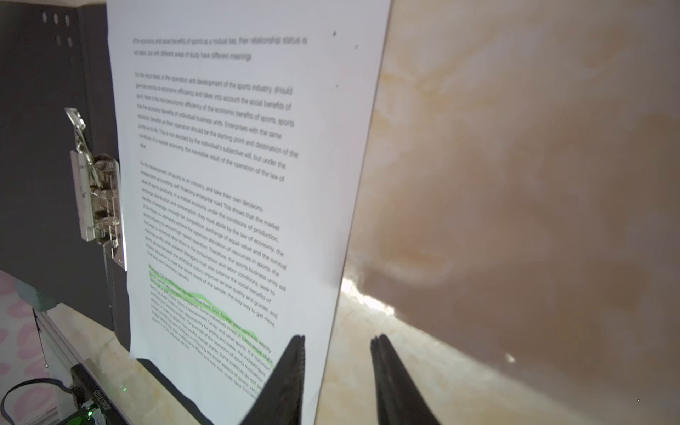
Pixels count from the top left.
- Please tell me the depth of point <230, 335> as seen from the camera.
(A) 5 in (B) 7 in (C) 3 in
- B
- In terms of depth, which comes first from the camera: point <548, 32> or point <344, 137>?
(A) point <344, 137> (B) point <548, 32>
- B
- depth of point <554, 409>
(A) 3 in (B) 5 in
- A
